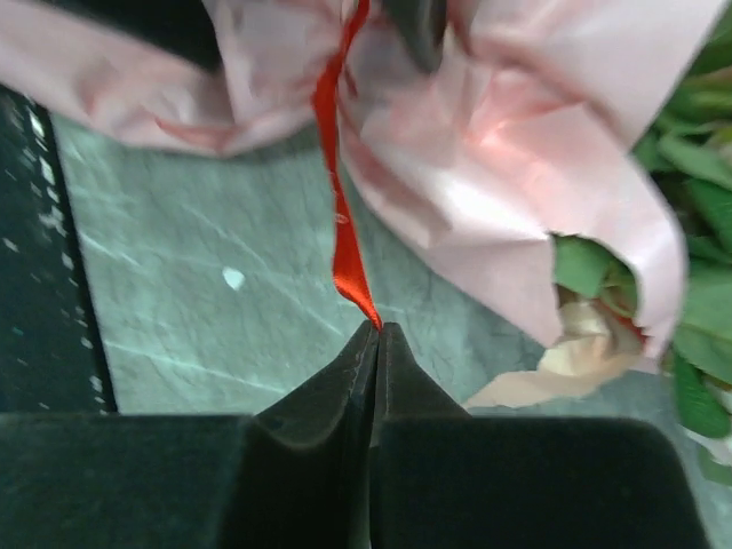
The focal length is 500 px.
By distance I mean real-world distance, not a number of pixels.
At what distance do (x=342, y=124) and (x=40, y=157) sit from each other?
6.19 inches

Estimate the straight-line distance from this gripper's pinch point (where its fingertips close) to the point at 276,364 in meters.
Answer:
0.103

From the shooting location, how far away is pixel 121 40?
19.8 centimetres

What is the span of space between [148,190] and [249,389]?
10.5 cm

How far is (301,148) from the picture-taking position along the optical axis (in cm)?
22.2

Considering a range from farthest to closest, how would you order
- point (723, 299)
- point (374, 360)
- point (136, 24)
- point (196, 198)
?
1. point (196, 198)
2. point (136, 24)
3. point (723, 299)
4. point (374, 360)

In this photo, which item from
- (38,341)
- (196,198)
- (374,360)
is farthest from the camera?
(38,341)

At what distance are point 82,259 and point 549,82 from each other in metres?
0.222

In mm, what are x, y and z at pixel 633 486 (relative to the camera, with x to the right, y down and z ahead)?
(16, 13, 29)

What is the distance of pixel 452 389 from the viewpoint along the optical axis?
226 millimetres

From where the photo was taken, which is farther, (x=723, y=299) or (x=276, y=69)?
(x=276, y=69)

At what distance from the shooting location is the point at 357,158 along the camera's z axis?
179mm

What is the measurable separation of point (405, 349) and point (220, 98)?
0.138 m

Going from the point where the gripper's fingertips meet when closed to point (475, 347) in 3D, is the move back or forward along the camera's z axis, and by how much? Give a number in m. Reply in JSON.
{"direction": "forward", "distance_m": 0.072}

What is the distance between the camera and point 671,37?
0.439 feet

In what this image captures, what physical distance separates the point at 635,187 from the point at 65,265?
0.250 meters

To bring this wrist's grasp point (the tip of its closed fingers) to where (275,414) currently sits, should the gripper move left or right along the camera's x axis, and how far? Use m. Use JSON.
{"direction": "left", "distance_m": 0.019}

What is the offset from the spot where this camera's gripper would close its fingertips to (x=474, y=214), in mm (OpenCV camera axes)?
(30, -37, 6)

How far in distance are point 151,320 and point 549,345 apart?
0.184 metres

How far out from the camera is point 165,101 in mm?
203

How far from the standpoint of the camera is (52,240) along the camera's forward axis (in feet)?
0.812

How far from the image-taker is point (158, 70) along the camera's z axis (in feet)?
0.661

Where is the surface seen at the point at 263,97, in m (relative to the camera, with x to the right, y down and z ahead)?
(-0.038, -0.065, 0.185)

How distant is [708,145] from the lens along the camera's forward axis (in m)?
0.150

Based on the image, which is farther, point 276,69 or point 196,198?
point 196,198

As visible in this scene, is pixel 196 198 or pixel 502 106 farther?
pixel 196 198

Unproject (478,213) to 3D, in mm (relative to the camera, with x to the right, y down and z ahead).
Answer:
(36, -19, 155)
